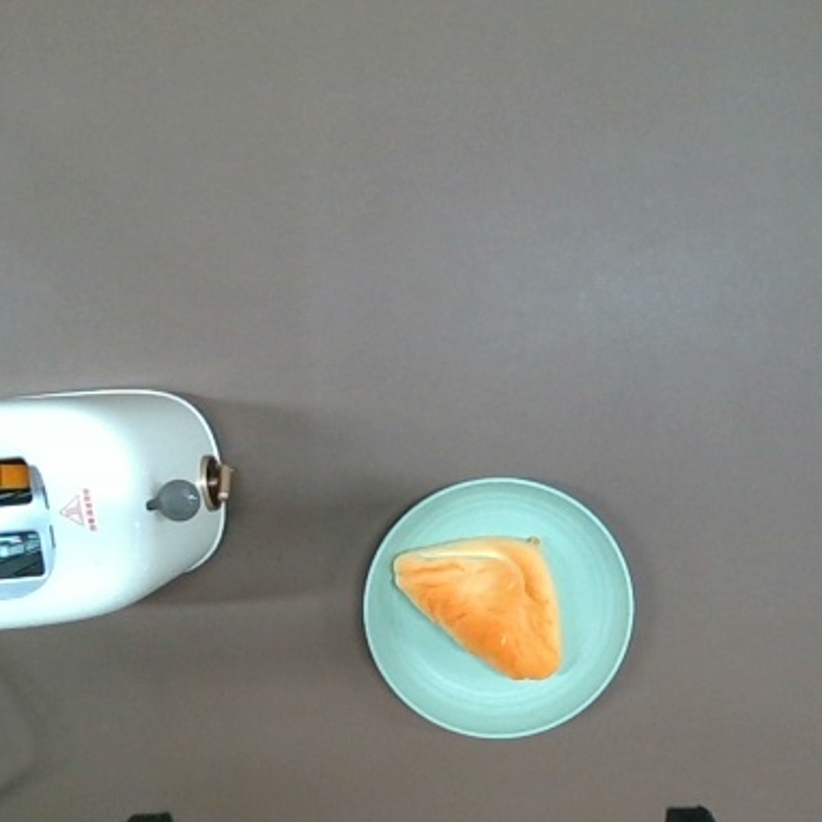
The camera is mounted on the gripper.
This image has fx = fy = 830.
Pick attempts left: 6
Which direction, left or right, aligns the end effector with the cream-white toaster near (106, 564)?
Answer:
I'd say left.
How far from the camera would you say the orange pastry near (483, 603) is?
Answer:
The camera is 593mm from the orange pastry near (483, 603).
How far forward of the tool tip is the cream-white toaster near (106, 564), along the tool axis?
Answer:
312mm or so.
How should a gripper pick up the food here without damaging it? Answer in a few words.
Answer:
Gently, with a light squeeze.
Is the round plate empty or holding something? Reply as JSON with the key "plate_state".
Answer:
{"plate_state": "holding something"}
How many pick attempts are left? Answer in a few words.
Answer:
6 attempts
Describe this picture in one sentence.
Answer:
A piece of bread sits on a light green plate on a grey-brown surface, with part of a white toaster at the left edge.
